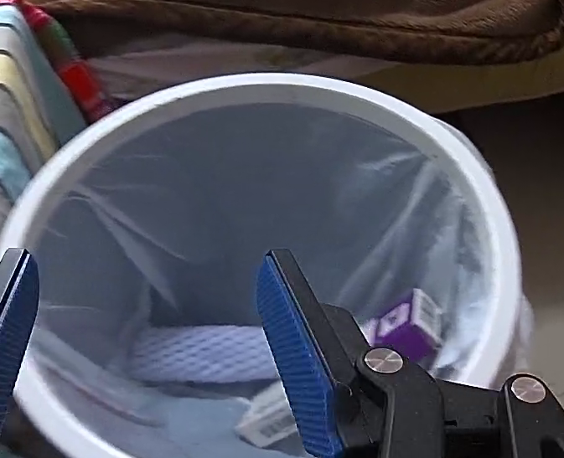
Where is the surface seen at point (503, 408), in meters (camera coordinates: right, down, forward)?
(0.039, 0.031, 0.079)

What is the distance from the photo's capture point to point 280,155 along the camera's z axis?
31.4 centimetres

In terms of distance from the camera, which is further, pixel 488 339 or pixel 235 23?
pixel 235 23

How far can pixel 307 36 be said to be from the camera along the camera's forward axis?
507 millimetres

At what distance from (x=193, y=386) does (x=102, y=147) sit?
0.526ft

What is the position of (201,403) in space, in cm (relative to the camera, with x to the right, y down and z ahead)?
(-4.5, 11.1, 31.3)

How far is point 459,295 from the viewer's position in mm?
241

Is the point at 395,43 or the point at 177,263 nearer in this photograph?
the point at 177,263

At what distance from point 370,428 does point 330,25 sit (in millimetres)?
493

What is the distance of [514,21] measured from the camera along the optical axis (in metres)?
0.531

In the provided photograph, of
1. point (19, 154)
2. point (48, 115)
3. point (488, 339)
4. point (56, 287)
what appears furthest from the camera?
point (48, 115)

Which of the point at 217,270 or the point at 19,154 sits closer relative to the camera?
the point at 19,154

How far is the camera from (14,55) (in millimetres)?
358

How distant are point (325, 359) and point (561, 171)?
3.386 ft

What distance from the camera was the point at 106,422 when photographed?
0.218m

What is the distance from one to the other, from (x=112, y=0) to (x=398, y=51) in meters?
0.308

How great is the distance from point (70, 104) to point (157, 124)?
0.829ft

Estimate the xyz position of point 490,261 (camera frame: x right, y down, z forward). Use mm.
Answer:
(93, 17, 215)

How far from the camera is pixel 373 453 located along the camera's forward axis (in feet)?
0.247

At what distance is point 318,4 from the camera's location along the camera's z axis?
0.504 metres

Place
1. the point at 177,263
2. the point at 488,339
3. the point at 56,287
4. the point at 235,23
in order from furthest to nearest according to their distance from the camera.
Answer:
the point at 235,23 > the point at 177,263 > the point at 56,287 > the point at 488,339

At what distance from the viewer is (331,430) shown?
7.8 cm

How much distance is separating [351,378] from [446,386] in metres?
0.018
